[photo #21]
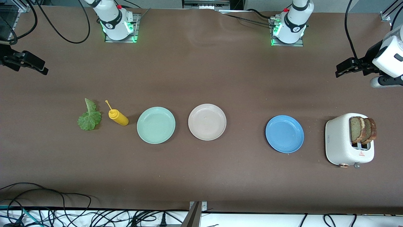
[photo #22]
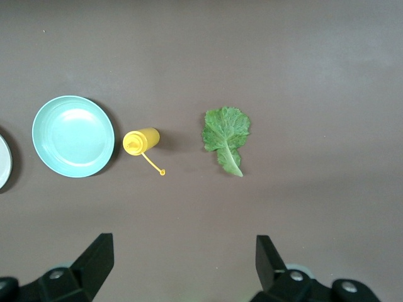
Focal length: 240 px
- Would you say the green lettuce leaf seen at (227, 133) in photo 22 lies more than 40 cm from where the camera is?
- yes
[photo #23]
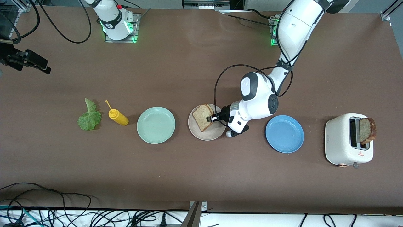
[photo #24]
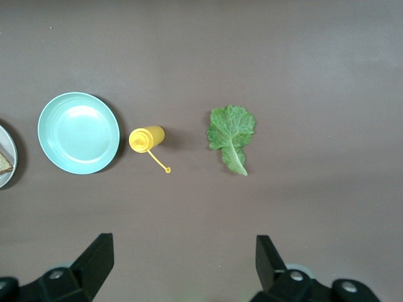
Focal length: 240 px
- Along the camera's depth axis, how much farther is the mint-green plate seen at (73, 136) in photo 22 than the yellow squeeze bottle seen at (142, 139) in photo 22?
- 14.1 cm
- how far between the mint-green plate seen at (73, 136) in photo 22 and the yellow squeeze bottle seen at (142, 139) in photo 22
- 25.2 cm
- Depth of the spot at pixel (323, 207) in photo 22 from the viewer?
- 63.4 cm
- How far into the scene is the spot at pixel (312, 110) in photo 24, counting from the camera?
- 59.2 cm
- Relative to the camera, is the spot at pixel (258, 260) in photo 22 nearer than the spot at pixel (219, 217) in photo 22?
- yes
